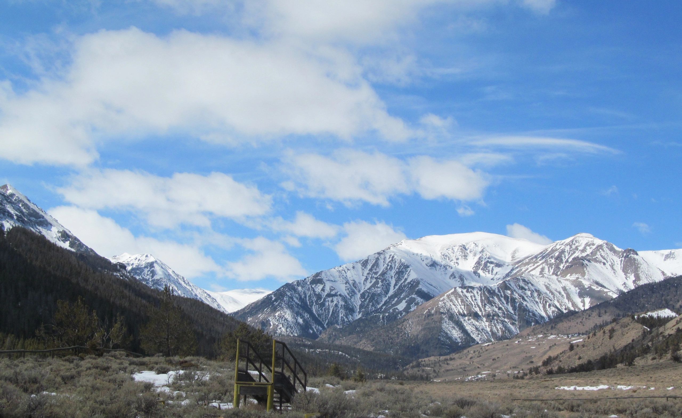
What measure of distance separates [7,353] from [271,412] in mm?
20818

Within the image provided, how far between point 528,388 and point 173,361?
4044 centimetres

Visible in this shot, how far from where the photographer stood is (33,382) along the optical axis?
60.8 feet

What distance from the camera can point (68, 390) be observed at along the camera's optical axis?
17344 millimetres

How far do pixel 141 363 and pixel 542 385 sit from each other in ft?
156

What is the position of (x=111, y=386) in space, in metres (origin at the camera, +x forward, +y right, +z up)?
(18.88, -8.72, -6.74)

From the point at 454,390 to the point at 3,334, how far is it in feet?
171

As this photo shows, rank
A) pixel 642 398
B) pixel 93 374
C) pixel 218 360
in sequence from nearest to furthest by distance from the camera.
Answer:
1. pixel 93 374
2. pixel 642 398
3. pixel 218 360

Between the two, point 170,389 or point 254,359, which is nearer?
point 170,389

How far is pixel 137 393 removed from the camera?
1770 cm

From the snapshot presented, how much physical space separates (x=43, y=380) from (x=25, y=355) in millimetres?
13397

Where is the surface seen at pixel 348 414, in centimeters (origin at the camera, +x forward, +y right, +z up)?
(1727, 27, -717)

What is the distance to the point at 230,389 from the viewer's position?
21.1m

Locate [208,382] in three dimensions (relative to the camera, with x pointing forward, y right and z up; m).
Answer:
(22.84, -6.08, -8.00)

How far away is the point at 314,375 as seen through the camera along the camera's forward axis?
64312 mm

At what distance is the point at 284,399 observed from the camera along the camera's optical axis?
18.9 m

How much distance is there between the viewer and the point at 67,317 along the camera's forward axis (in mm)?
57656

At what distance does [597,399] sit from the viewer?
32938 millimetres

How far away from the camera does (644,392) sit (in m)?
38.5

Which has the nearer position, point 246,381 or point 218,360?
point 246,381

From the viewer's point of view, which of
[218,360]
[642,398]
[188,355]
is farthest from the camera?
[188,355]

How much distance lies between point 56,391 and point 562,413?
23285 mm
